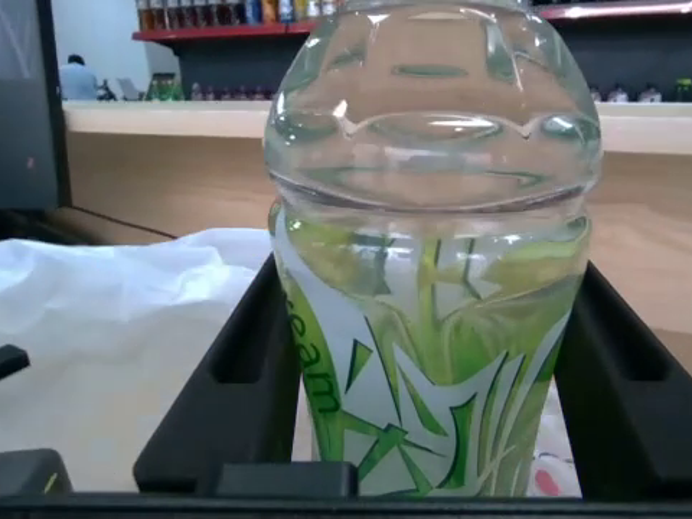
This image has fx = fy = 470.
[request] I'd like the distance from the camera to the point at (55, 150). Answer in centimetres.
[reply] 38.6 cm
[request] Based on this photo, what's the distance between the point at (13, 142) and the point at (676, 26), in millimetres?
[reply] 1834 mm
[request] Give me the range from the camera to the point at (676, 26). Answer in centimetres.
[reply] 143.7 cm
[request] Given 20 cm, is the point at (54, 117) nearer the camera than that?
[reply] Nope
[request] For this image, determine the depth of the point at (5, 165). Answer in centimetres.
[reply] 38.6 cm
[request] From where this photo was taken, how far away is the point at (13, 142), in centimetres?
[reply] 38.2 cm
